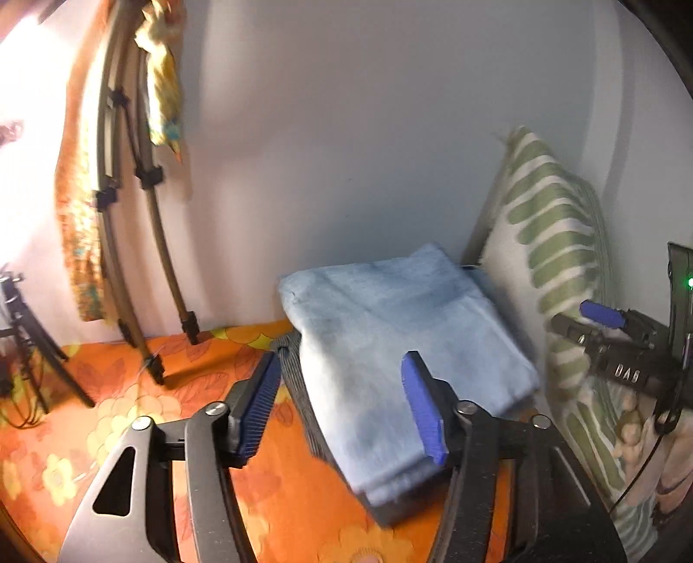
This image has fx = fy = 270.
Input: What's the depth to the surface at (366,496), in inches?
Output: 6.6 in from the camera.
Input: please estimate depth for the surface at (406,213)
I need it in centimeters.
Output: 40.8 cm from the camera.
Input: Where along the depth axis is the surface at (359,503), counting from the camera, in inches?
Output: Approximately 8.5 in.
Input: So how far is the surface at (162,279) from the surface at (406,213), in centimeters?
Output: My estimate is 38.0 cm.
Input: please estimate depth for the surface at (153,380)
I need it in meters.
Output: Close to 0.283 m.
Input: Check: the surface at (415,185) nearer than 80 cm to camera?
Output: yes
